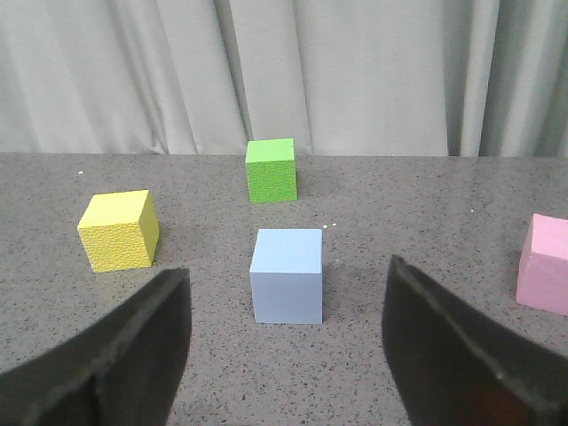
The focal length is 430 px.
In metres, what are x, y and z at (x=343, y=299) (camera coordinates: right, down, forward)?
(0.055, 0.099, 0.408)

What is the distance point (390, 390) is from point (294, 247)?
134 mm

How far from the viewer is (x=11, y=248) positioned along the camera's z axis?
0.511m

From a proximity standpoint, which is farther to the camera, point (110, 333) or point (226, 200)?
point (226, 200)

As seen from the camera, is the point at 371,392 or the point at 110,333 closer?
the point at 110,333

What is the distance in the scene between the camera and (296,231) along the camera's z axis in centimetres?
40.3

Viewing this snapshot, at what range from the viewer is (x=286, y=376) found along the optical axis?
343mm

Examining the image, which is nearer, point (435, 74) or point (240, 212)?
point (240, 212)

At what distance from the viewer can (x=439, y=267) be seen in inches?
17.16

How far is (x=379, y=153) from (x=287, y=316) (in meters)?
0.345

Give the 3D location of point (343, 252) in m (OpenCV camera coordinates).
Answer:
(0.063, 0.063, 0.466)

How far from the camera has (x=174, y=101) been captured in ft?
2.158

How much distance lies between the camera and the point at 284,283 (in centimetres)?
36.2

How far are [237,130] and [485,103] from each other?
0.359 metres

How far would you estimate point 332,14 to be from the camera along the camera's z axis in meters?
0.572

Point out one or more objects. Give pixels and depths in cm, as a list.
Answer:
- yellow cube (120,231): 43.9 cm
- pink cube (543,264): 36.0 cm
- green cube (271,168): 53.0 cm

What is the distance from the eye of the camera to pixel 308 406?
0.321 meters

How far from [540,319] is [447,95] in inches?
13.19
